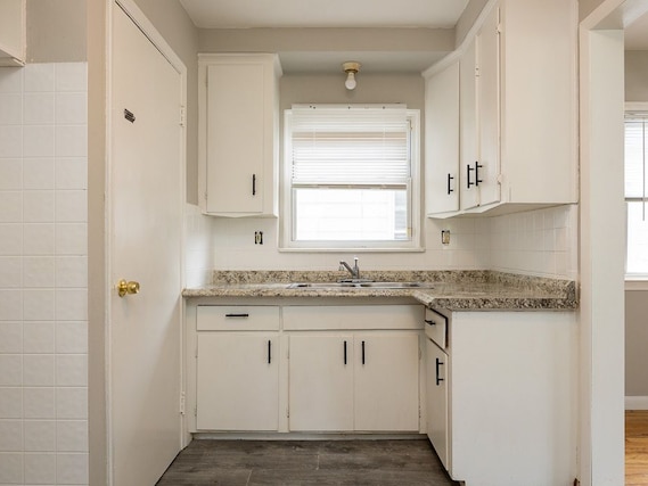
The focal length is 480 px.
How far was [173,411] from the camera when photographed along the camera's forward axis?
8.33 ft

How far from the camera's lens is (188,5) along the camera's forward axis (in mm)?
2729

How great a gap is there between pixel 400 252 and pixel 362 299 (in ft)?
2.54

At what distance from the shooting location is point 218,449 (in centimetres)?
267

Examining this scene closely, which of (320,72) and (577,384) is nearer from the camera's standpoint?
(577,384)

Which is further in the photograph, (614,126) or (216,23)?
(216,23)

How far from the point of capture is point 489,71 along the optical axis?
2.34m

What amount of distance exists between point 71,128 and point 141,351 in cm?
97

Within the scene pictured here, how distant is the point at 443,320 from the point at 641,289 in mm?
1868

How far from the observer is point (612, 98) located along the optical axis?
2.02 metres

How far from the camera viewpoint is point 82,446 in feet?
5.45

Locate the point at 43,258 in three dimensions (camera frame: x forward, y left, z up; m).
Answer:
(1.66, 0.96, -0.05)

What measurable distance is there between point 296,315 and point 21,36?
178 centimetres

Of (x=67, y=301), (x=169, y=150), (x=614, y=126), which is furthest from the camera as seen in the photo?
(x=169, y=150)

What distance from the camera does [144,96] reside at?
2.14 metres

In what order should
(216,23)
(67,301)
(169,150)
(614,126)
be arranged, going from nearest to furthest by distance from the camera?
(67,301) → (614,126) → (169,150) → (216,23)

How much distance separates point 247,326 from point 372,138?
1600mm

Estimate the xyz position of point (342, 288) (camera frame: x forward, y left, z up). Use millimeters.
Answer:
(2884, -110, -274)

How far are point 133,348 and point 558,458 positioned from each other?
190 centimetres

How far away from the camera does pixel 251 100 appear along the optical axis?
3003mm

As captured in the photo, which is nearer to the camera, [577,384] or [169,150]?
[577,384]

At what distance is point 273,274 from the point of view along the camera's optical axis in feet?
11.0

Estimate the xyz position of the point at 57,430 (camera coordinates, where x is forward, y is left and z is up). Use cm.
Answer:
(166, 92, -65)
